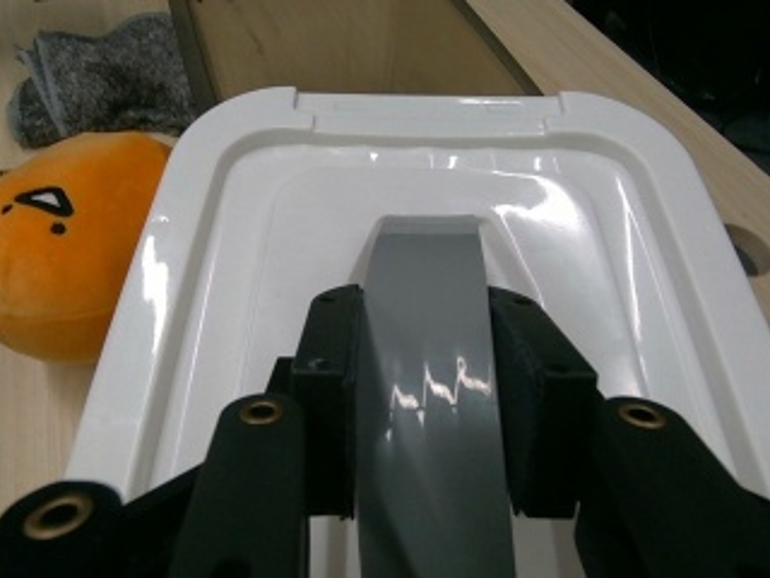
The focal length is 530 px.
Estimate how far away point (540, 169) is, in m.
0.175
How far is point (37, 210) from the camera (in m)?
0.236
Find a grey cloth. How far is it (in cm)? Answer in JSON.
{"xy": [104, 85], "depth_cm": 39.4}
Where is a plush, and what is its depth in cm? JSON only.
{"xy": [46, 229], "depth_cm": 23.3}
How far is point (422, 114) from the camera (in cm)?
17.9
